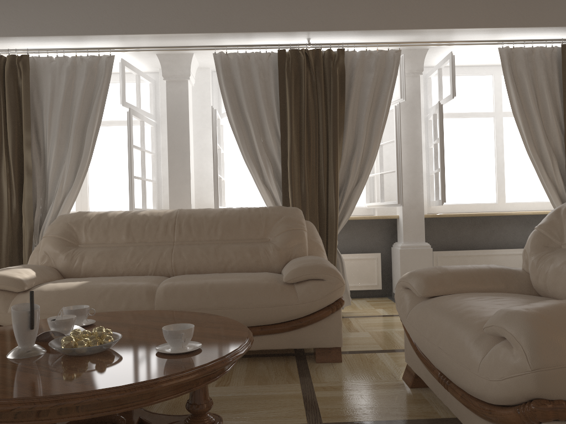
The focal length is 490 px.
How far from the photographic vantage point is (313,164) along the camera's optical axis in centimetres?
405

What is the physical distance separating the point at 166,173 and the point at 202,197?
420mm

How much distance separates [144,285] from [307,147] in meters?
1.88

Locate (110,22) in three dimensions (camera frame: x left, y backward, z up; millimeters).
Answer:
(1371, -3891, 1503)

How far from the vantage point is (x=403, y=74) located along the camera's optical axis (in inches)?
170

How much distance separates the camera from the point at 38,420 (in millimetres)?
1251

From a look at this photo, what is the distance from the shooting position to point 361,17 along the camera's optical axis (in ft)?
12.9

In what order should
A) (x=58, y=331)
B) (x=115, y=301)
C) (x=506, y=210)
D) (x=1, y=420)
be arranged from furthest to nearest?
(x=506, y=210), (x=115, y=301), (x=58, y=331), (x=1, y=420)

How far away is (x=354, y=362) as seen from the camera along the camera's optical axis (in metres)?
2.71

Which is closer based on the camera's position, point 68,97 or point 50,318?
point 50,318

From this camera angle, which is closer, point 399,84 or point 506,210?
point 399,84

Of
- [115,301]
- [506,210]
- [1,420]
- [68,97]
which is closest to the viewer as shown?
[1,420]

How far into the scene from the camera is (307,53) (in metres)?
4.00

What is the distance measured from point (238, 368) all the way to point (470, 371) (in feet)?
4.84

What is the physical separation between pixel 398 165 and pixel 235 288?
2.20 meters

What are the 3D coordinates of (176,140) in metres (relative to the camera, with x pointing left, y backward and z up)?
(0.96, -4.43, 0.65)

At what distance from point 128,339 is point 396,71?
3.24 m

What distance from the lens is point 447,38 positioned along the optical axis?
165 inches

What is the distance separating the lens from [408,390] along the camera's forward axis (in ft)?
7.43

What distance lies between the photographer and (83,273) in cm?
319

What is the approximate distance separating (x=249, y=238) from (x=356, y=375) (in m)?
1.21

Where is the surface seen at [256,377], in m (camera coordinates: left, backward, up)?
(0.13, -2.51, -0.85)

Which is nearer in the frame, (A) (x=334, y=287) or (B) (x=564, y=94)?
(A) (x=334, y=287)
